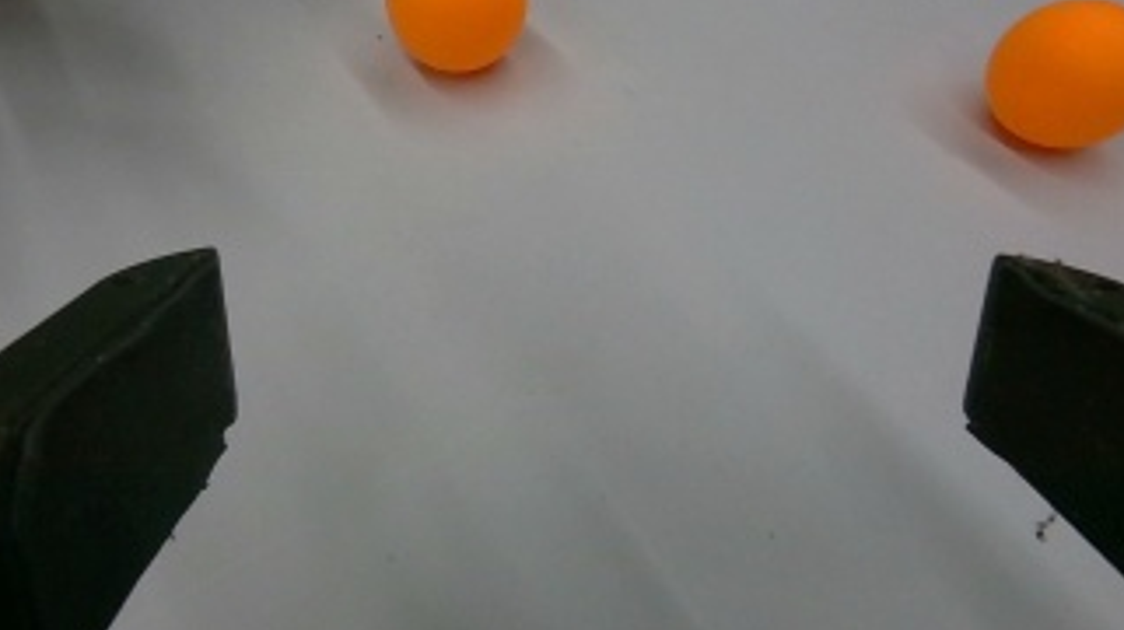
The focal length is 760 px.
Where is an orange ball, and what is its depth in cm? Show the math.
Location: (1073, 75)
Edge pixels: (1042, 8), (1108, 139)
Span in the image = √((1108 − 1042)² + (139 − 8)²) = 147 px
Real span ≈ 3.9 cm
Distance from the camera = focal length × real span / span in the image = 760 × 3.9 / 147 = 20.2 cm
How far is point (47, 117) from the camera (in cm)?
20.8
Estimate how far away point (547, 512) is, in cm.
14.4
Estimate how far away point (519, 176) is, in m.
0.20
